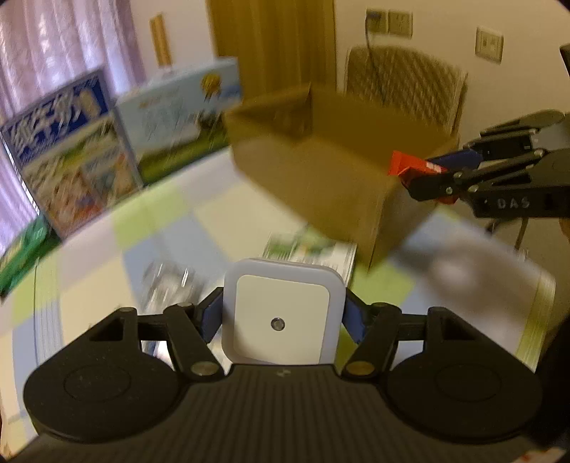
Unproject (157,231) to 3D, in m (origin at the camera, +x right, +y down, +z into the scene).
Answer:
(-0.208, 0.006, 0.407)

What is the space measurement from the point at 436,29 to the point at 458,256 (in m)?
0.678

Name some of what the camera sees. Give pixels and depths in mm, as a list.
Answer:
- green-and-white leaflet [310, 249]: 319 mm
- white square plug-in night light [281, 313]: 121 mm
- pastel checked tablecloth [160, 232]: 406 mm
- open cardboard box [321, 171]: 289 mm
- patterned chair [406, 78]: 650 mm

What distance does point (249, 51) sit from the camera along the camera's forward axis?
2.011 feet

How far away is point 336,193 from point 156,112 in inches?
14.89

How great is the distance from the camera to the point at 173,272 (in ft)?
1.117

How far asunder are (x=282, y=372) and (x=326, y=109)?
534mm

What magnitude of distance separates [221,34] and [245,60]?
4.26 inches

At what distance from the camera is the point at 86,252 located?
0.383m

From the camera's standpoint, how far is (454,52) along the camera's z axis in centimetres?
52.1

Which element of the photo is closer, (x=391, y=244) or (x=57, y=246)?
(x=391, y=244)

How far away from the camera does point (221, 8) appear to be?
48.6 centimetres

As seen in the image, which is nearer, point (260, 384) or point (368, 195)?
point (260, 384)

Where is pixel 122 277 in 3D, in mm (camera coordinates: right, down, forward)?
(-241, 74, 342)

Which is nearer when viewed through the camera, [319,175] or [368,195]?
[368,195]

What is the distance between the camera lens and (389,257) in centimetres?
33.2

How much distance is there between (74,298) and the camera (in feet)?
1.028

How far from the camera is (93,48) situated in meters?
0.787
